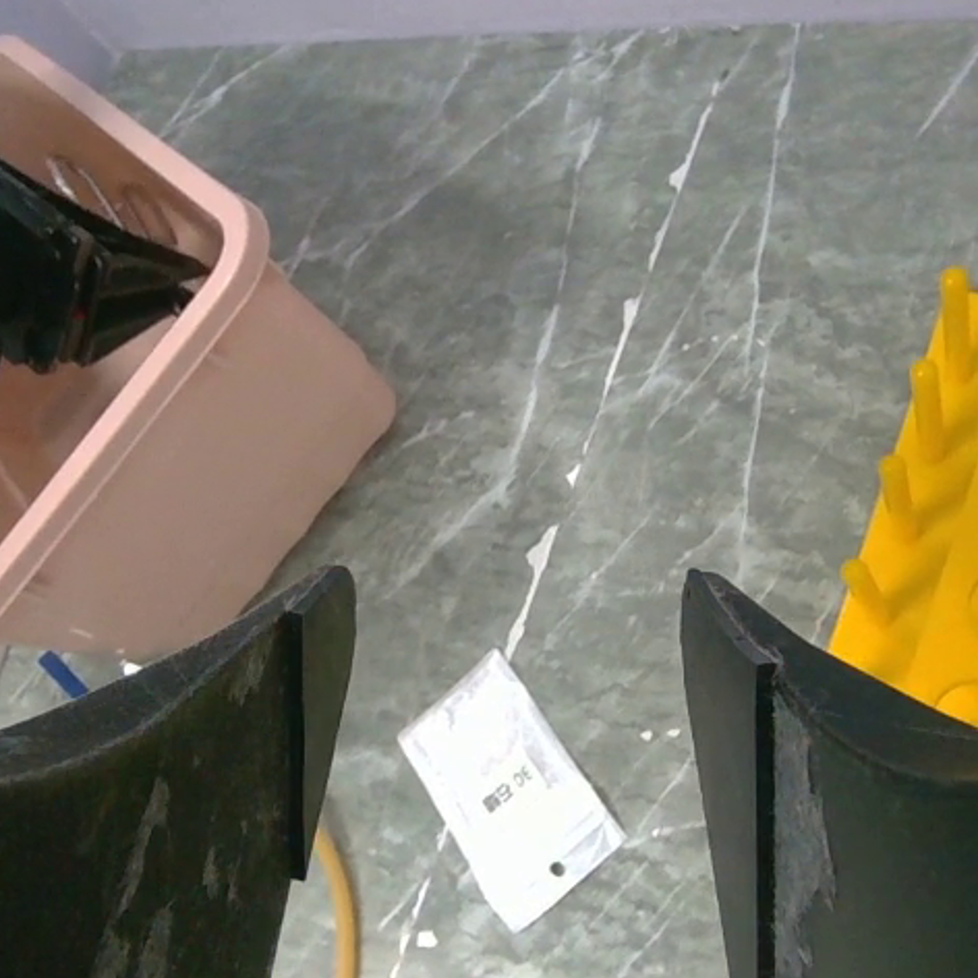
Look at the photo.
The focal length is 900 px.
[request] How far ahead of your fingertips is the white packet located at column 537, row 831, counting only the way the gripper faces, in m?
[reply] 0.04 m
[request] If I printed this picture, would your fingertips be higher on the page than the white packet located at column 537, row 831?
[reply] yes
